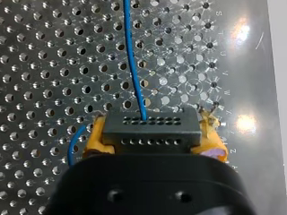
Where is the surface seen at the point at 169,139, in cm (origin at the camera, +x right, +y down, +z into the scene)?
(1.2, 1.4, 11.7)

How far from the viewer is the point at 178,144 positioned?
117 mm

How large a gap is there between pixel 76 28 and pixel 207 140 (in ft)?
0.690

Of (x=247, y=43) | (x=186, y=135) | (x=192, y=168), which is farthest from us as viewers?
(x=247, y=43)

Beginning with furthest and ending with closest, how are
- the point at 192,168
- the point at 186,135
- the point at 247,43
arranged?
the point at 247,43, the point at 186,135, the point at 192,168

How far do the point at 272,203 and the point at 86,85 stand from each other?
22.6cm

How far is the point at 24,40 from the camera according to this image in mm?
281

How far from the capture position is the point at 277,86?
0.276 metres

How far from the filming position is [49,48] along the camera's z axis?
28.0cm

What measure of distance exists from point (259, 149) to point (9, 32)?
0.283 meters

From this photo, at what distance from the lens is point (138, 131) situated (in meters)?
0.117

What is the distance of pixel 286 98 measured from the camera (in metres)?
0.277

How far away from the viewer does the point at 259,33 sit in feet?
0.888

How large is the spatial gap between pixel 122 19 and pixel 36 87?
11.3 centimetres

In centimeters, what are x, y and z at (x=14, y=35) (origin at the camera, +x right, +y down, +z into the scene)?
(-13.2, -7.4, 28.1)

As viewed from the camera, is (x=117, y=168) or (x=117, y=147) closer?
(x=117, y=168)

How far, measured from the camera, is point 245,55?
272 millimetres

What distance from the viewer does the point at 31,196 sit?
0.284 meters

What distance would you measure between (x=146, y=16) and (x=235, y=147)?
0.531ft

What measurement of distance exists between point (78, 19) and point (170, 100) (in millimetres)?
126

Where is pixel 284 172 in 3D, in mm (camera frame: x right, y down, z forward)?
(144, 66, 271)
